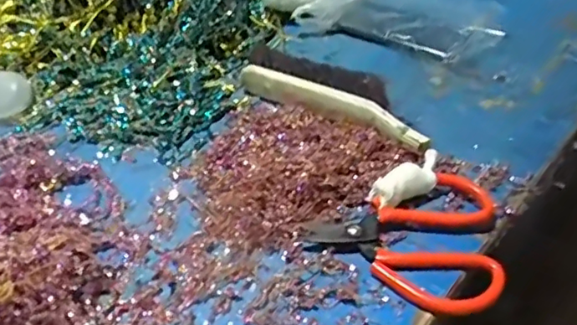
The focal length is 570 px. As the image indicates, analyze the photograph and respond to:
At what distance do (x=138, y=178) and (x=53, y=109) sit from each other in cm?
16.2

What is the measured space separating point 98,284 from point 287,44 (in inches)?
15.81

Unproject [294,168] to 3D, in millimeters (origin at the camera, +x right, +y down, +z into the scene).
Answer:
(6, 6, 545)

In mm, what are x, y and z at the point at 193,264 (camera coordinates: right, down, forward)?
(-84, 89, 505)

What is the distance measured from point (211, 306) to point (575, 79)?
0.475 metres

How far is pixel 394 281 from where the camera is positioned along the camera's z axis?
47.0 centimetres

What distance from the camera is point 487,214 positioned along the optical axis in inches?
19.86

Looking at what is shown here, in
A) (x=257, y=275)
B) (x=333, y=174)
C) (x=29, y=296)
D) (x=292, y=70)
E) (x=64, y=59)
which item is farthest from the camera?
(x=64, y=59)

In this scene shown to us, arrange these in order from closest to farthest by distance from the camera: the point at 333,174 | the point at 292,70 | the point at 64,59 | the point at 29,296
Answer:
the point at 29,296 → the point at 333,174 → the point at 292,70 → the point at 64,59

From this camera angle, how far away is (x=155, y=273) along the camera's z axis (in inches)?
19.75

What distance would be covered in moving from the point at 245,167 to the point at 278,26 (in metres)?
0.287

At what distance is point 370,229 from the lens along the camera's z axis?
0.506 m

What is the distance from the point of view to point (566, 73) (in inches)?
25.59

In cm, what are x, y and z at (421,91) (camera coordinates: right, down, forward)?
(15.0, -8.0, 65.0)

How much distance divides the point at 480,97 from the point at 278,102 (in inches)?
8.98

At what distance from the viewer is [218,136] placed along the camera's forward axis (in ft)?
2.056

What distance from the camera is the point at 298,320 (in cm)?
46.3

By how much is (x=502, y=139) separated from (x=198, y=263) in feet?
1.194

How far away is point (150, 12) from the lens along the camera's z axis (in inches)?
28.61

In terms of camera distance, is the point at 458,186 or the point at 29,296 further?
the point at 458,186

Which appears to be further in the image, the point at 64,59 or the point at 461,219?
the point at 64,59

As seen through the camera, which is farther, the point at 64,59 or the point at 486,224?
the point at 64,59

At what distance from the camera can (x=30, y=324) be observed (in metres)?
0.430
